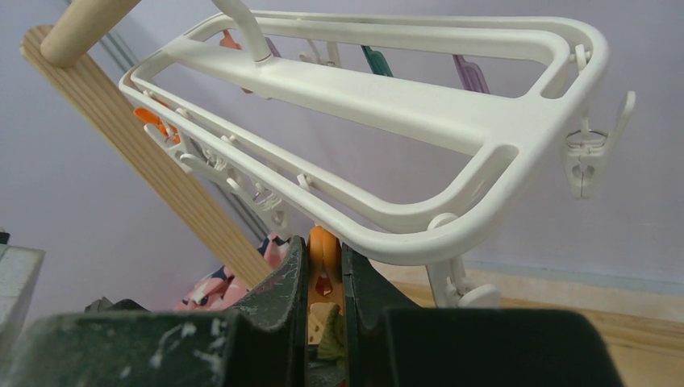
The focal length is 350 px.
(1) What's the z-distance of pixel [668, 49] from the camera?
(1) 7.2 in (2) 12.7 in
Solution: 2
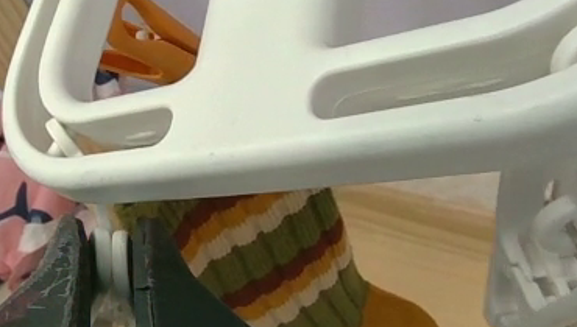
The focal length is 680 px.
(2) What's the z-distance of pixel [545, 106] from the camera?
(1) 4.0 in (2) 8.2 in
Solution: 1
